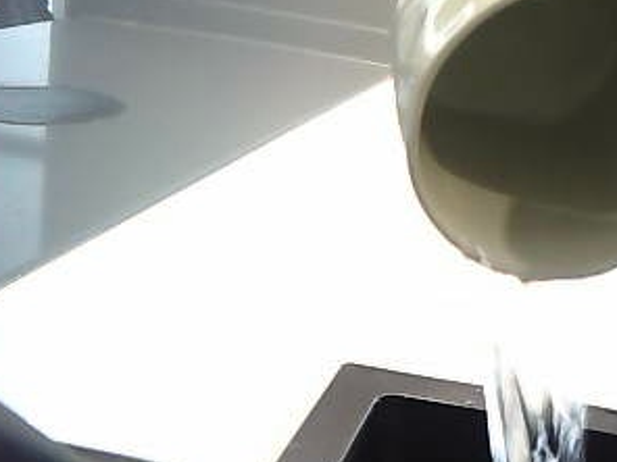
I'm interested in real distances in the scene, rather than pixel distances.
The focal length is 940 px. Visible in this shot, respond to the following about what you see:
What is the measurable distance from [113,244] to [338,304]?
13.6 centimetres

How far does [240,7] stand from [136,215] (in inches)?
6.53

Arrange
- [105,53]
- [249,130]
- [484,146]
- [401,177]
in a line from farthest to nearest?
[401,177] → [249,130] → [105,53] → [484,146]

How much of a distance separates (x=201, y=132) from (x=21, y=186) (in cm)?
17.4

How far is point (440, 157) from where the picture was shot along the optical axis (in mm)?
287

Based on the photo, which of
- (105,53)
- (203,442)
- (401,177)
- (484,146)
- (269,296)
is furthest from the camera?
(401,177)

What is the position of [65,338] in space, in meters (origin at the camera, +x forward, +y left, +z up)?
(0.442, 0.105, -0.047)

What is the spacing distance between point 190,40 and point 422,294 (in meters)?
0.202

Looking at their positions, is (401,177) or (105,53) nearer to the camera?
(105,53)

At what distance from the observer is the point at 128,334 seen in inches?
19.26

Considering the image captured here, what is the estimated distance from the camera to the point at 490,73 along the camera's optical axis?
306mm

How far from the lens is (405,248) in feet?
2.142

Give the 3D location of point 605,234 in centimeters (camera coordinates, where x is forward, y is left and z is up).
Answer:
(27.7, -8.9, -0.1)

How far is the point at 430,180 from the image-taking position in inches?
10.47

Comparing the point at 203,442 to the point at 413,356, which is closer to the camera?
the point at 203,442

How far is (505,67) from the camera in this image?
30.5 cm

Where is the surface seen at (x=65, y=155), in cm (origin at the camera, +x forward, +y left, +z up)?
(45.4, 10.9, 3.5)

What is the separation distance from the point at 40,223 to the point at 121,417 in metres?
0.093

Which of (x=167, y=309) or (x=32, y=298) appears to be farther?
(x=167, y=309)

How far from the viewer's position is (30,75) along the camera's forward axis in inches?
16.51

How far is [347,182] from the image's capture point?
811mm

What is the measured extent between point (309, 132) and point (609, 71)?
1.502ft

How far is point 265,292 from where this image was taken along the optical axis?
0.567 metres
